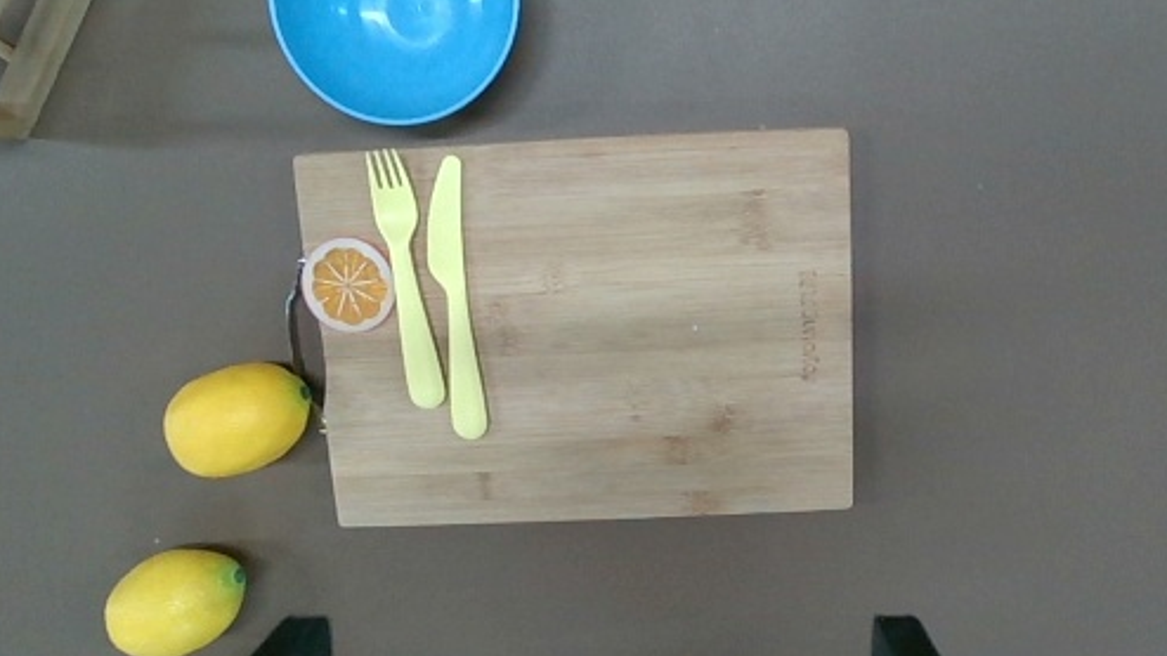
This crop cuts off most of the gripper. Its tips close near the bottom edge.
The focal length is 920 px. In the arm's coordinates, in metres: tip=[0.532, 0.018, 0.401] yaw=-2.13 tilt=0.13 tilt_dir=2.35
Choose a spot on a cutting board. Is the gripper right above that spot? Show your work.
Cutting board: at (662, 293)
Going straight down, the gripper lands at: (664, 253)
Offset right in the picture ~ -0.002 m
Offset up in the picture ~ -0.025 m
Picture right, in the arm's axes = (cos(yaw), sin(yaw)) = (cos(-2.13), sin(-2.13)) = (-0.531, -0.848)
Picture up, in the arm's axes = (-sin(yaw), cos(yaw)) = (0.848, -0.531)
Move = offset right * picture right + offset up * picture up = -0.002 * (-0.531, -0.848) + (-0.025) * (0.848, -0.531) = (-0.020, 0.015) m
Target = tip + move = (0.532, 0.018) + (-0.020, 0.015) = (0.512, 0.033) m
Length of the move = sqrt((-0.020)**2 + 0.015**2) = 0.025 m
Lined up (within 0.02 m)? 0.025 >= 0.02, so no
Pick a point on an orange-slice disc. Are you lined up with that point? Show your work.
Orange-slice disc: at (348, 274)
Going straight down, the gripper lands at: (664, 253)
Offset right in the picture ~ -0.191 m
Offset up in the picture ~ -0.010 m
Picture right, in the arm's axes = (cos(yaw), sin(yaw)) = (cos(-2.13), sin(-2.13)) = (-0.531, -0.848)
Picture up, in the arm's axes = (-sin(yaw), cos(yaw)) = (0.848, -0.531)
Move = offset right * picture right + offset up * picture up = -0.191 * (-0.531, -0.848) + (-0.010) * (0.848, -0.531) = (0.093, 0.167) m
Target = tip + move = (0.532, 0.018) + (0.093, 0.167) = (0.625, 0.185) m
Length of the move = sqrt(0.093**2 + 0.167**2) = 0.191 m
Lined up (within 0.02 m)? 0.191 >= 0.02, so no
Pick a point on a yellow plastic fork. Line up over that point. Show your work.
Yellow plastic fork: at (395, 204)
Going straight down, the gripper lands at: (664, 253)
Offset right in the picture ~ -0.159 m
Offset up in the picture ~ 0.033 m
Picture right, in the arm's axes = (cos(yaw), sin(yaw)) = (cos(-2.13), sin(-2.13)) = (-0.531, -0.848)
Picture up, in the arm's axes = (-sin(yaw), cos(yaw)) = (0.848, -0.531)
Move = offset right * picture right + offset up * picture up = -0.159 * (-0.531, -0.848) + 0.033 * (0.848, -0.531) = (0.112, 0.117) m
Target = tip + move = (0.532, 0.018) + (0.112, 0.117) = (0.644, 0.135) m
Length of the move = sqrt(0.112**2 + 0.117**2) = 0.162 m
Lined up to begin with (within 0.02 m)? 0.162 >= 0.02, so no
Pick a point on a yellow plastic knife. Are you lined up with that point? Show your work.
Yellow plastic knife: at (447, 232)
Going straight down, the gripper lands at: (664, 253)
Offset right in the picture ~ -0.129 m
Offset up in the picture ~ 0.015 m
Picture right, in the arm's axes = (cos(yaw), sin(yaw)) = (cos(-2.13), sin(-2.13)) = (-0.531, -0.848)
Picture up, in the arm's axes = (-sin(yaw), cos(yaw)) = (0.848, -0.531)
Move = offset right * picture right + offset up * picture up = -0.129 * (-0.531, -0.848) + 0.015 * (0.848, -0.531) = (0.081, 0.101) m
Target = tip + move = (0.532, 0.018) + (0.081, 0.101) = (0.613, 0.119) m
Length of the move = sqrt(0.081**2 + 0.101**2) = 0.129 m
Lined up (within 0.02 m)? 0.129 >= 0.02, so no
